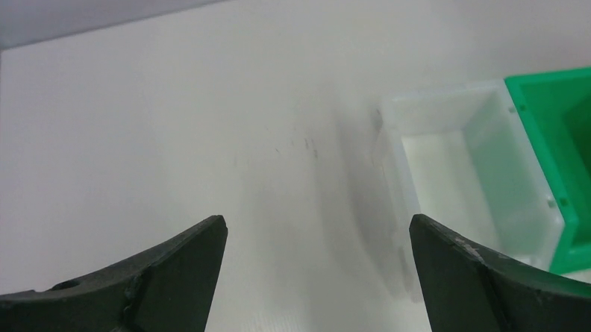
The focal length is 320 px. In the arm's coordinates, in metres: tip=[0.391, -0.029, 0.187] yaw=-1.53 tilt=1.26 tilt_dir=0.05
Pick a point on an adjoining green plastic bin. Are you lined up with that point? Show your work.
Adjoining green plastic bin: at (574, 102)
Spot straight below the gripper: (324, 266)
Error right in the picture ≈ 0.268 m
Error up in the picture ≈ 0.165 m
Picture right, in the arm's axes = (cos(yaw), sin(yaw)) = (cos(-1.53), sin(-1.53)) = (0.041, -0.999)
Picture up, in the arm's axes = (-sin(yaw), cos(yaw)) = (0.999, 0.041)
Move = error right * picture right + error up * picture up = 0.268 * (0.041, -0.999) + 0.165 * (0.999, 0.041) = (0.176, -0.261) m
Goal = tip + move = (0.391, -0.029) + (0.176, -0.261) = (0.567, -0.290) m
Distance to move = sqrt(0.176^2 + (-0.261)^2) = 0.315 m
Lined up (within 0.02 m)? 0.315 >= 0.02, so no
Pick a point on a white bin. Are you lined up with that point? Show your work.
White bin: at (455, 157)
Spot straight below the gripper: (324, 266)
Error right in the picture ≈ 0.145 m
Error up in the picture ≈ 0.116 m
Picture right, in the arm's axes = (cos(yaw), sin(yaw)) = (cos(-1.53), sin(-1.53)) = (0.041, -0.999)
Picture up, in the arm's axes = (-sin(yaw), cos(yaw)) = (0.999, 0.041)
Move = error right * picture right + error up * picture up = 0.145 * (0.041, -0.999) + 0.116 * (0.999, 0.041) = (0.122, -0.140) m
Goal = tip + move = (0.391, -0.029) + (0.122, -0.140) = (0.513, -0.169) m
Distance to move = sqrt(0.122^2 + (-0.140)^2) = 0.186 m
Lined up (within 0.02 m)? 0.186 >= 0.02, so no
